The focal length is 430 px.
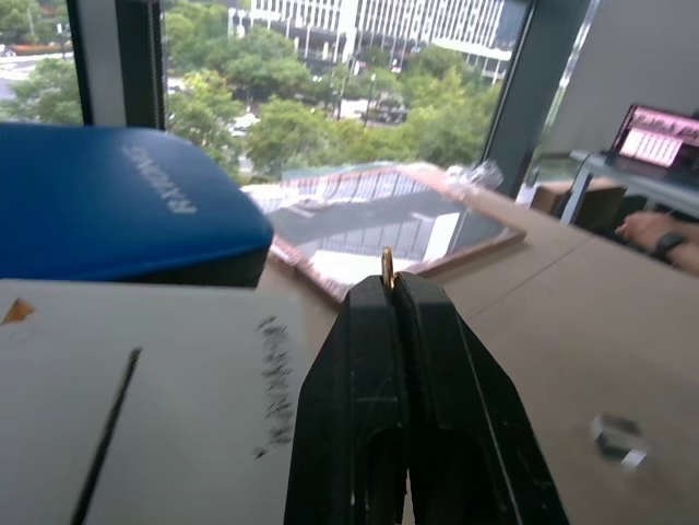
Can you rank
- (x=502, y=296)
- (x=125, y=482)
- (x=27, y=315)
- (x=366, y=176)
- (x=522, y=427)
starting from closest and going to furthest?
1. (x=522, y=427)
2. (x=125, y=482)
3. (x=27, y=315)
4. (x=502, y=296)
5. (x=366, y=176)

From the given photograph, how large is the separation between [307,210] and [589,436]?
38.5cm

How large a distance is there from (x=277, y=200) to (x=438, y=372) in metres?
0.512

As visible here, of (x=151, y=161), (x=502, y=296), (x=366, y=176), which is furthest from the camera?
(x=366, y=176)

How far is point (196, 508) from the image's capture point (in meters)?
0.105

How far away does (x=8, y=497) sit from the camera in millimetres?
99

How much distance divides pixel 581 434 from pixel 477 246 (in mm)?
291

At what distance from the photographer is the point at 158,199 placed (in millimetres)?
311

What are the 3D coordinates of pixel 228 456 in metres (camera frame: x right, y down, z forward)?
(-0.034, 0.054, 0.119)

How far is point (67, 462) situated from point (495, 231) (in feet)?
2.015

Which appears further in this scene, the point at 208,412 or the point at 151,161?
the point at 151,161

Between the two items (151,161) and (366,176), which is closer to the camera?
(151,161)

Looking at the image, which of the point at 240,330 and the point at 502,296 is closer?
the point at 240,330

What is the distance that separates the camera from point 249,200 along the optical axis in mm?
353

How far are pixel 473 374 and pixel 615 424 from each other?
34.6cm

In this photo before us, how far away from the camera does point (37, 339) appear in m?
0.141

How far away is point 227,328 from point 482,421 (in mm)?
125

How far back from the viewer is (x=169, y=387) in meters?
0.135

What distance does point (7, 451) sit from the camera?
0.108 meters

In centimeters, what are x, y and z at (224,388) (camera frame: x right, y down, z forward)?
(-4.1, 4.1, 13.9)

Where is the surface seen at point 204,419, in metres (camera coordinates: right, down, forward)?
(-0.044, 0.047, 0.128)

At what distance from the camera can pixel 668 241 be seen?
0.862 meters

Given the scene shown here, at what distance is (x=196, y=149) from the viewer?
389 mm
